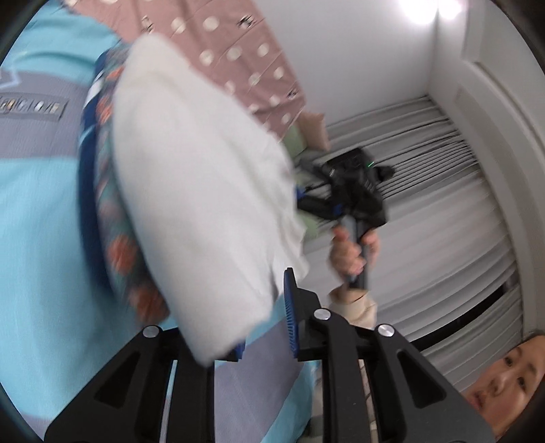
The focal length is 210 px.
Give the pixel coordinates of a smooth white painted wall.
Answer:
(357, 50)

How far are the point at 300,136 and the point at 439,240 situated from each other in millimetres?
1319

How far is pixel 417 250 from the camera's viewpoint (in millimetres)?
1243

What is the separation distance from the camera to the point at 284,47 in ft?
2.97

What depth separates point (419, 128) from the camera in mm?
1369

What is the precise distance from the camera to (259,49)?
795 millimetres

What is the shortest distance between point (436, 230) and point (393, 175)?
54.1cm

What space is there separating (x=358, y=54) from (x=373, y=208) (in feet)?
4.71

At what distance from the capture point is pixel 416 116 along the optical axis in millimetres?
1397

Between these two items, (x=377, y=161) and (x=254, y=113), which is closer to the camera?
(x=254, y=113)

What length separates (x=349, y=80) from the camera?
122.7 cm

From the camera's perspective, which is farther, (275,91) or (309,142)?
(309,142)

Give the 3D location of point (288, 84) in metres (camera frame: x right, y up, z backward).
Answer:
(0.125, 0.829, -1.087)

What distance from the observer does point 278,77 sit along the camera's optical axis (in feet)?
3.27

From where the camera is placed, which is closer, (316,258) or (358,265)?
(358,265)

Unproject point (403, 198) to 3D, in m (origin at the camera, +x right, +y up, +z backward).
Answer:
(1.020, 0.169, -1.347)

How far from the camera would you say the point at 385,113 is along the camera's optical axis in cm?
151.8

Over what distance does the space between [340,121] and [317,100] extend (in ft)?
1.25
